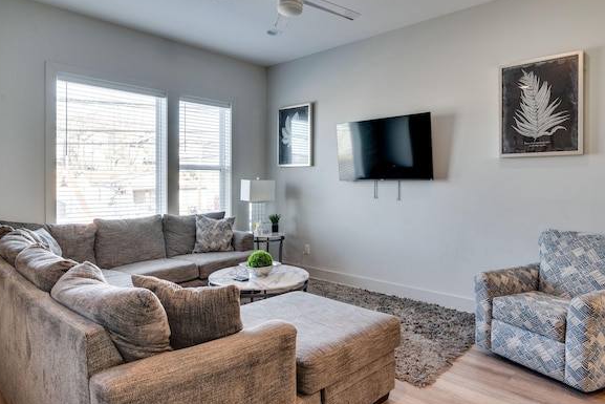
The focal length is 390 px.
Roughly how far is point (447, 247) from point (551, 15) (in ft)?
7.24

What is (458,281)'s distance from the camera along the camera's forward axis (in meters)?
3.82

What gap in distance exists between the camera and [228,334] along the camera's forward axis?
62.2 inches

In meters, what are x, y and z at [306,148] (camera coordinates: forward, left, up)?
(5.10, -0.06, 0.70)

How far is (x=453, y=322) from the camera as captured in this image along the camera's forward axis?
3.45 m

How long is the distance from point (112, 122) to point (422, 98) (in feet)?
10.7

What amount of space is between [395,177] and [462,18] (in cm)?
166

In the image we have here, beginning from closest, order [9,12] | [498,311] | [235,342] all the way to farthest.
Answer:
1. [235,342]
2. [498,311]
3. [9,12]

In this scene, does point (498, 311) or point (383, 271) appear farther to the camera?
point (383, 271)

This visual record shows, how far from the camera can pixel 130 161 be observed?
427cm

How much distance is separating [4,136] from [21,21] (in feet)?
3.45

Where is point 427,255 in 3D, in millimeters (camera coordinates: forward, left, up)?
(4045, -1290, -551)

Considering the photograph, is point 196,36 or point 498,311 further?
point 196,36

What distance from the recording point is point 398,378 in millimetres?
2535

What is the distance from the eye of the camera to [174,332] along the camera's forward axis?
60.6 inches

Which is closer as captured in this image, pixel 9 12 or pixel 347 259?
pixel 9 12

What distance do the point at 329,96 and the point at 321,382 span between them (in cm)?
373

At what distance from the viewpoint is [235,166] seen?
5294 millimetres

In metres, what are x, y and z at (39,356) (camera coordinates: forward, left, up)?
(1.65, 1.10, -0.65)

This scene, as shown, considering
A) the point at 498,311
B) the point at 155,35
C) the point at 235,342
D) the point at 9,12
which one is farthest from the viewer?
the point at 155,35

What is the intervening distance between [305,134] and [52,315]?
3.95 meters

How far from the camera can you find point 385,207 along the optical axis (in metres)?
4.36

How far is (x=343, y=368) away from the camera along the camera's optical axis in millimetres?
1919
